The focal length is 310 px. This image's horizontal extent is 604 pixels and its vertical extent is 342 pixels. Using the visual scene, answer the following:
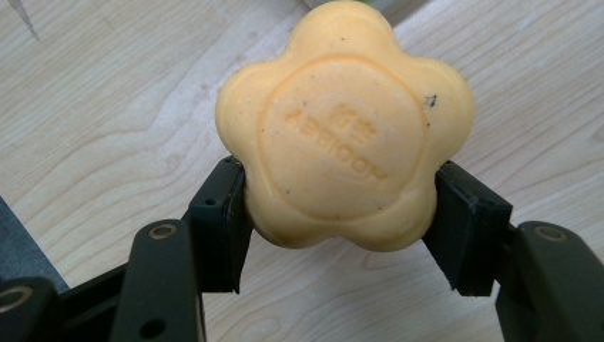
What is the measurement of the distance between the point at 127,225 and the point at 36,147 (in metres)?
0.06

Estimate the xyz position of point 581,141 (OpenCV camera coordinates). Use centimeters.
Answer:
(12.3, -1.3, 13.4)

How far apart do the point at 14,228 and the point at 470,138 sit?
4.218 feet

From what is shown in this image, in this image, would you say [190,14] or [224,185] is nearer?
[224,185]

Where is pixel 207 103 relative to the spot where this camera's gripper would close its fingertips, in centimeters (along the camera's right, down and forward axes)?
(-5.5, -3.4, 3.6)

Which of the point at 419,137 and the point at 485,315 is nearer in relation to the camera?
the point at 419,137

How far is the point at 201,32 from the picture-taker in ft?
0.47

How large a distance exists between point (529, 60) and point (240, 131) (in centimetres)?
13.1

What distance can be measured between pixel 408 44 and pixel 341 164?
9.1 centimetres

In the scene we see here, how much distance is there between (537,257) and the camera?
61mm

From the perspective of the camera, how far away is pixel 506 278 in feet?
0.23

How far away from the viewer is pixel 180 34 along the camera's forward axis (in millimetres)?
144

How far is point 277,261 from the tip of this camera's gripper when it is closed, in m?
0.07

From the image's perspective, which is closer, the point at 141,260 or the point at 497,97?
the point at 141,260

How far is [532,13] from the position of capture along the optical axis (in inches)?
5.05

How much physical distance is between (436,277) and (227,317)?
10.9 centimetres

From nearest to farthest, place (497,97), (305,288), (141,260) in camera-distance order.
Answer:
1. (141,260)
2. (497,97)
3. (305,288)

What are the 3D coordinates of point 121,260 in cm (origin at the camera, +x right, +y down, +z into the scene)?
(-9.7, 4.8, 16.5)

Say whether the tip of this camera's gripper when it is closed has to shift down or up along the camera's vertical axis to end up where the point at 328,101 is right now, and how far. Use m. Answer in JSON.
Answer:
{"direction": "up", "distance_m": 0.017}

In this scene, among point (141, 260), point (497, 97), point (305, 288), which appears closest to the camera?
point (141, 260)

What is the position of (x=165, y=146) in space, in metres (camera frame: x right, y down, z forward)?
(-0.067, -0.012, 0.153)

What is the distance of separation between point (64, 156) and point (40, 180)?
0.02 m

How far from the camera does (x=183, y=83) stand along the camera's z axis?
14.7cm

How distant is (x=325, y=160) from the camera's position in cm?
7.2

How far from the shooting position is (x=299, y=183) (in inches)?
2.91

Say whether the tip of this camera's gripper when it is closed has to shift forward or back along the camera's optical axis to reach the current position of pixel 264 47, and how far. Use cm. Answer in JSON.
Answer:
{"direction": "forward", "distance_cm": 2.9}

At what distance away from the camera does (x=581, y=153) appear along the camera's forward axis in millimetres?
135
